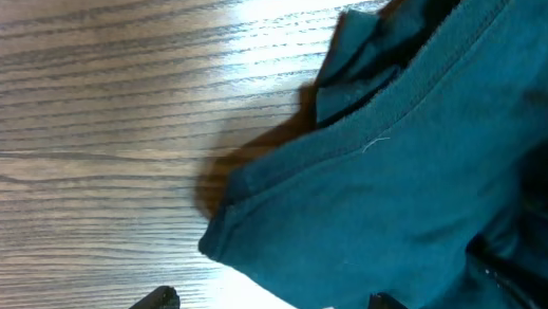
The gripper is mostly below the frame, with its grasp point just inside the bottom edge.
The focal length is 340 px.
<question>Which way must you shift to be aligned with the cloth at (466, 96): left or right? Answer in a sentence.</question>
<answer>In the photo, the cloth at (466, 96) is found to the right of the gripper.</answer>
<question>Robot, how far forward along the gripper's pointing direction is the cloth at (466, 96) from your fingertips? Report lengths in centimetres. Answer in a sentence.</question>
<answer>Along the tool axis, the cloth at (466, 96) sits beyond the tool tip by 8.9 cm.</answer>
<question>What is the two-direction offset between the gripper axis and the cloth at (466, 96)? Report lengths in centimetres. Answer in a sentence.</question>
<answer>The alignment correction needed for the cloth at (466, 96) in gripper coordinates is 8.9 cm to the right and 3.9 cm up.</answer>
